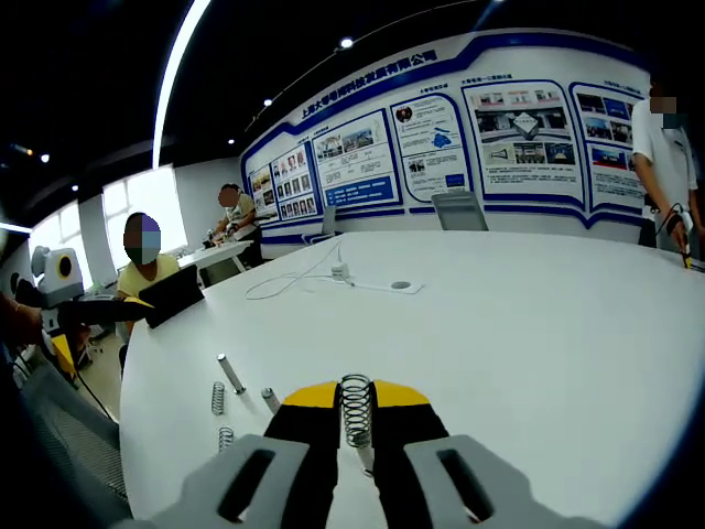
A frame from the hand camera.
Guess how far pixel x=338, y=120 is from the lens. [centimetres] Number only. 236.0
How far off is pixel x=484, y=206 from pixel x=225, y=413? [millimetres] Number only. 2154
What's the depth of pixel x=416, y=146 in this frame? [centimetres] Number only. 193.2
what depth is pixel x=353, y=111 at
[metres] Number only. 2.197
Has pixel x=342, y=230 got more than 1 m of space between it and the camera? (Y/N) Y
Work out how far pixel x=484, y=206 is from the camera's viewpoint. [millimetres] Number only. 1766
